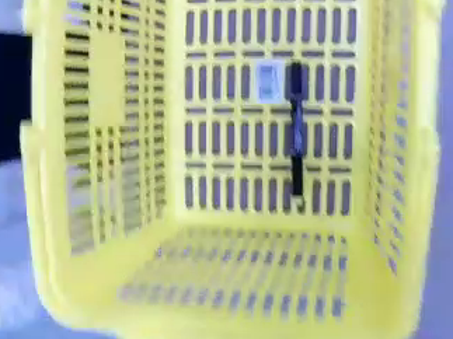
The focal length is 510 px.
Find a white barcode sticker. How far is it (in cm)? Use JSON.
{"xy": [269, 69], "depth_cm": 45.2}
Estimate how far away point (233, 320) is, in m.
0.332
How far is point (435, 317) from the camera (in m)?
0.495
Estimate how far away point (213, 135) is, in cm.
47.7
